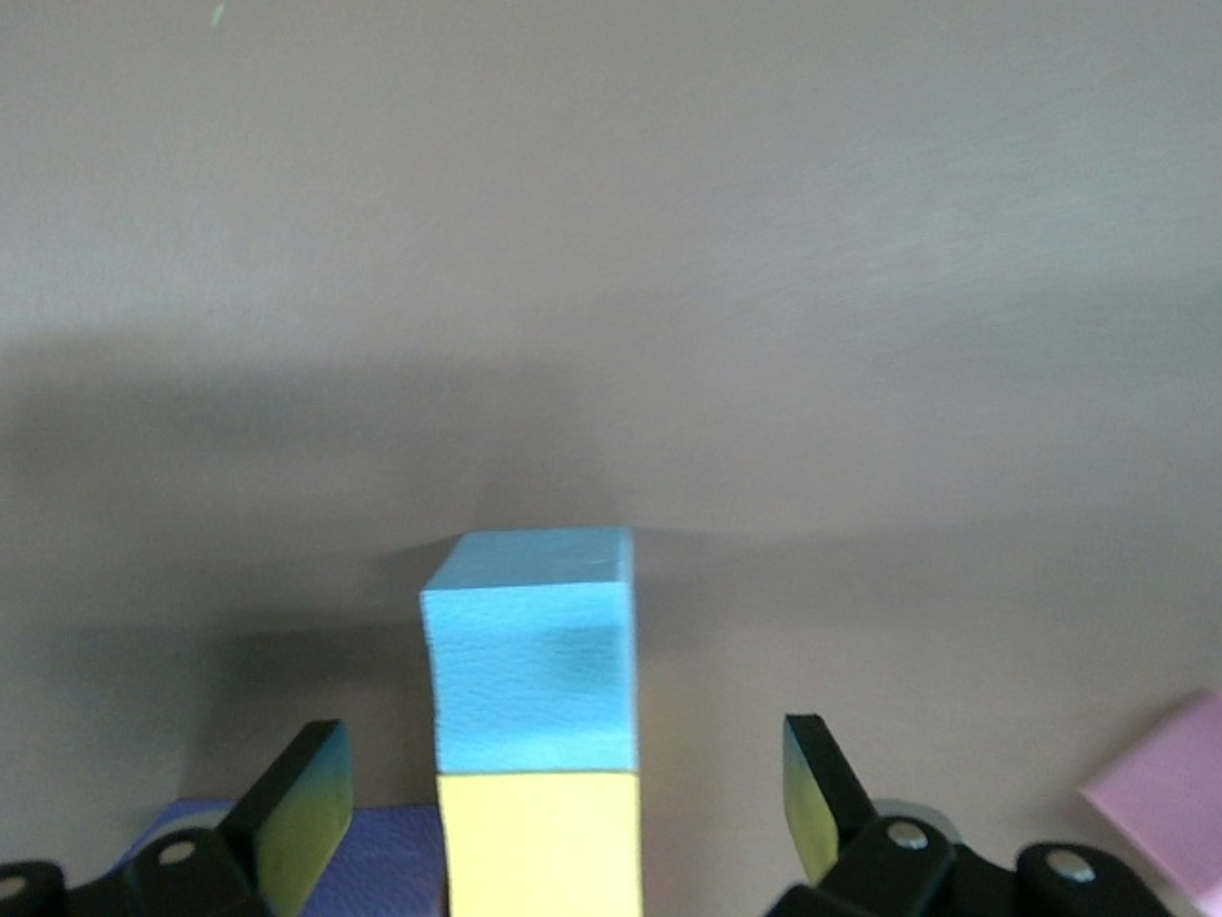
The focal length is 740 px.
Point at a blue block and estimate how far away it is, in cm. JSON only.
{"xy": [527, 610], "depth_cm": 21.1}
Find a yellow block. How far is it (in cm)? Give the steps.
Position in the image: (541, 845)
Opposite edges: (448, 847), (639, 844)
Size in the image = sqrt((639 - 448)^2 + (847 - 844)^2) = 191 px
True size ≈ 5.9 cm
Depth = focal length * true size / size in the image = 740 * 5.9 / 191 = 22.9 cm
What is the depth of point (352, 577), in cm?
27.5
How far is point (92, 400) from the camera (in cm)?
26.5
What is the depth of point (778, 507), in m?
0.267
